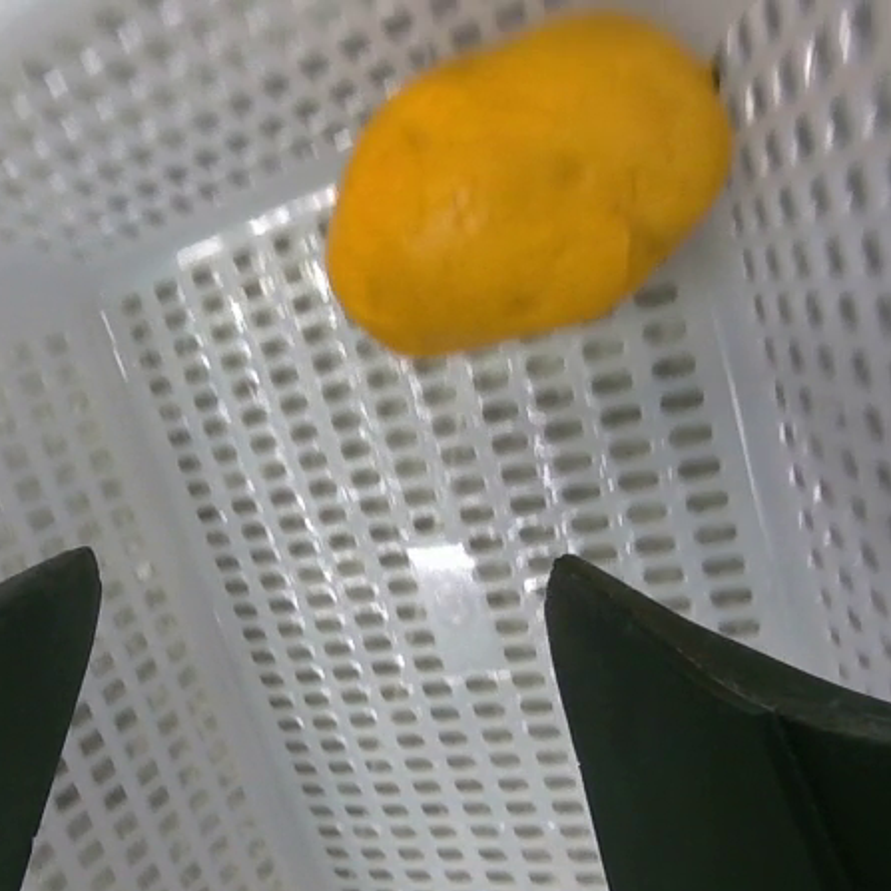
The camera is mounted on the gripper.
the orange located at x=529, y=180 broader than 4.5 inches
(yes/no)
No
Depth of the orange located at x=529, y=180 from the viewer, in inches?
5.9
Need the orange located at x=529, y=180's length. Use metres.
0.087
